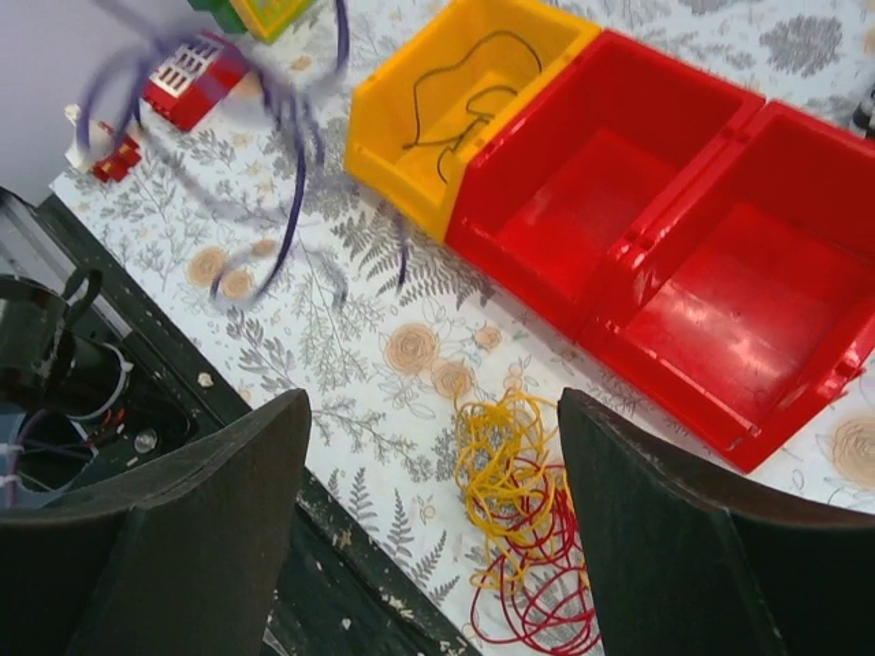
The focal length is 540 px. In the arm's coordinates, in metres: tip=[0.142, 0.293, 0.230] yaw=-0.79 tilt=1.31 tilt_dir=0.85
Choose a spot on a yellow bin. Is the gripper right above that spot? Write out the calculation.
Yellow bin: at (424, 115)
Going straight down, the gripper lands at: (520, 495)
Gap right in the image ≈ -0.059 m
Gap up in the image ≈ 0.306 m
Image right, in the arm's axes = (cos(yaw), sin(yaw)) = (cos(-0.79), sin(-0.79)) = (0.704, -0.710)
Image up, in the arm's axes = (-sin(yaw), cos(yaw)) = (0.710, 0.704)
Move = gap right × image right + gap up × image up = -0.059 × (0.704, -0.710) + 0.306 × (0.710, 0.704) = (0.176, 0.257) m
New position = tip + move = (0.142, 0.293) + (0.176, 0.257) = (0.318, 0.550) m
Length of the move = √(0.176² + 0.257²) = 0.311 m
Lined up (within 0.02 m)? 0.311 ≥ 0.02, so no
